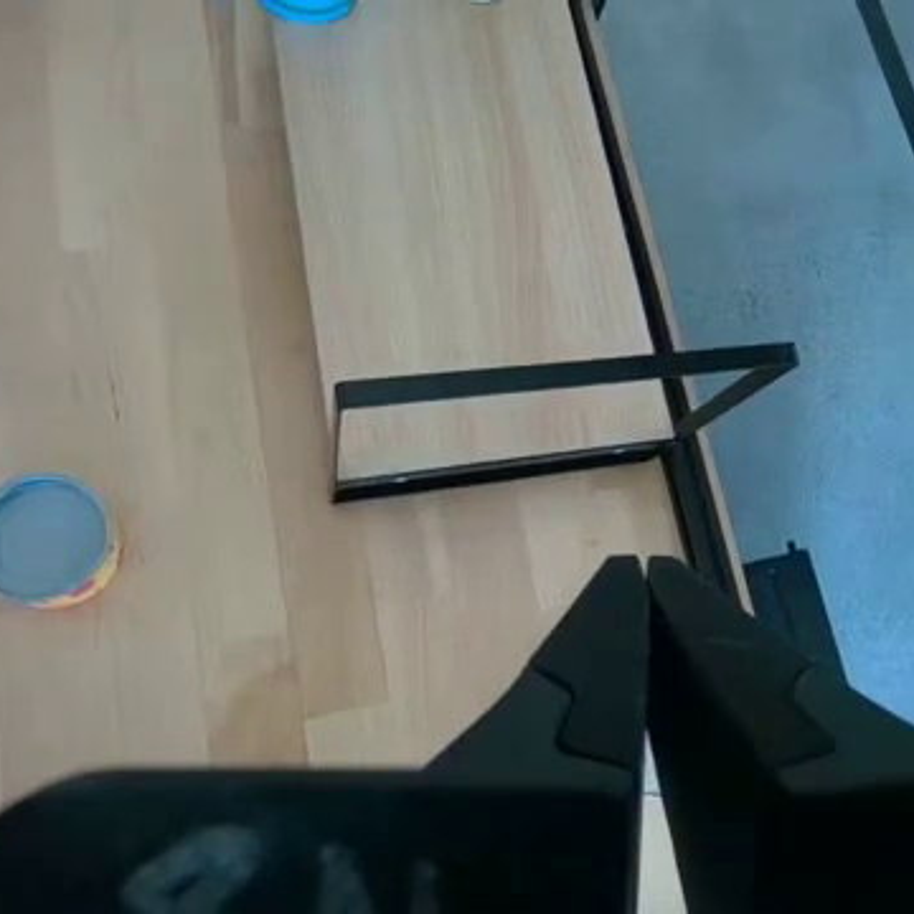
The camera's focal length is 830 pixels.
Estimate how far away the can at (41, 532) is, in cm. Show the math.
Real span ≈ 6.5 cm
Opposite edges: (41, 476), (41, 608)
Span in pixels = 608 - 476 = 132 px
Depth = focal length * real span / span in pixels = 830 * 6.5 / 132 = 40.9 cm
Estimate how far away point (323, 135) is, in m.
0.486
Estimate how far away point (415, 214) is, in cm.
48.7
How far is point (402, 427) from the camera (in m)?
0.450
